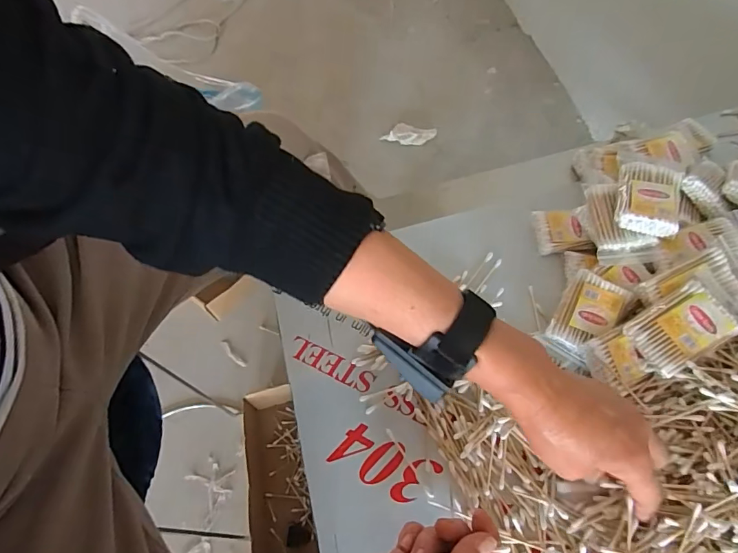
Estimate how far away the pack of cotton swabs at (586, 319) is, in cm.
43.4
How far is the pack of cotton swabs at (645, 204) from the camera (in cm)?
43.8
